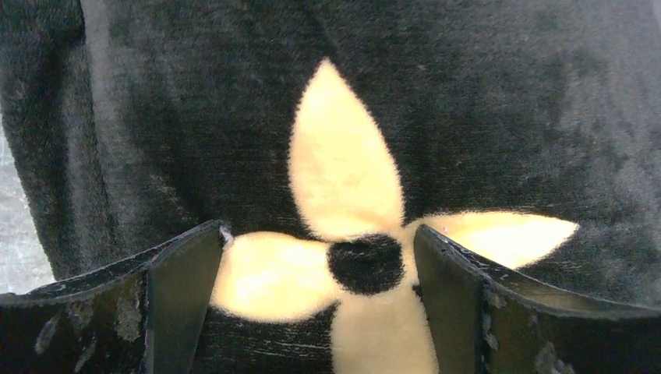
What's the as-the-crow-flies distance from the spot at pixel (207, 258) to the pillowcase at (342, 179) (millimeters)?
61 millimetres.

Can you tell how far the pillowcase at (342, 179) is from the camera (millimeters)?
132 millimetres.

please estimate depth for the spot at pixel (484, 266)
Measure in millimeters.
95 millimetres.

Work out how far the spot at pixel (422, 234) is from the camera's viewpoint. Measure in millimeters.
131 millimetres.

Depth of the spot at pixel (255, 202) from the viewer (millimeters)?
133 millimetres.

Measure the straight-line distance from the spot at pixel (583, 36) to the spot at pixel (255, 202). Measure in millimeters.
153 millimetres.

